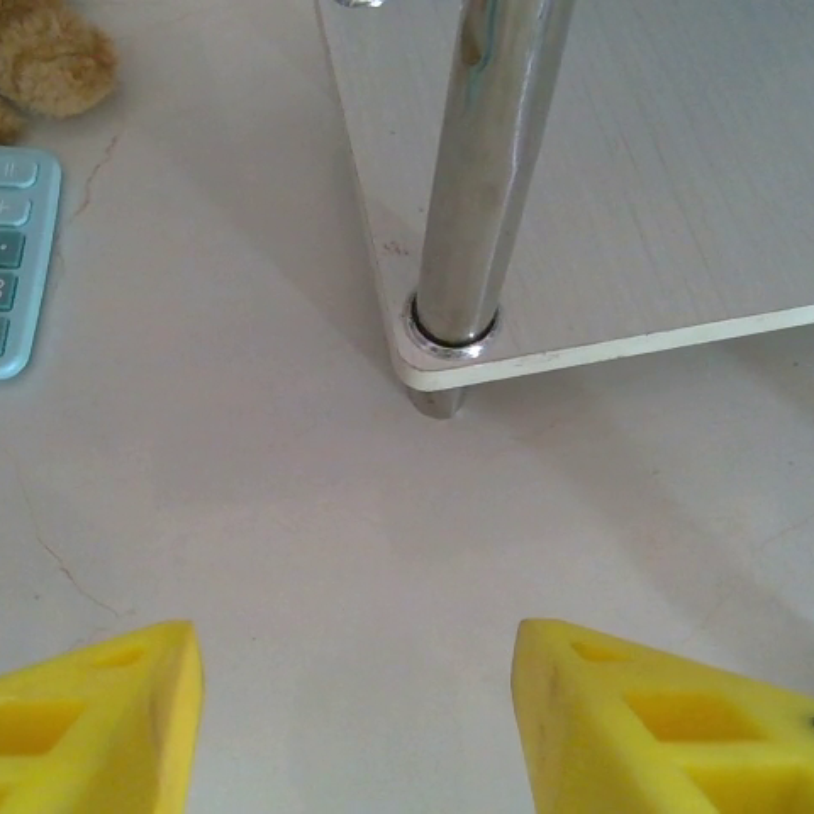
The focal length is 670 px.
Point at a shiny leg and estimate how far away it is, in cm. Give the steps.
Location: (480, 189)
Edges: (437, 160), (530, 178)
Size in the image = √((530 - 437)² + (178 - 160)²) = 95 px
Real size ≈ 2.3 cm
Distance = focal length · real size / size in the image = 670 · 2.3 / 95 = 16.2 cm
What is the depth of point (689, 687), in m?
0.07
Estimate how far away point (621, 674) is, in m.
0.07
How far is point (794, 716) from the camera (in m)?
0.06
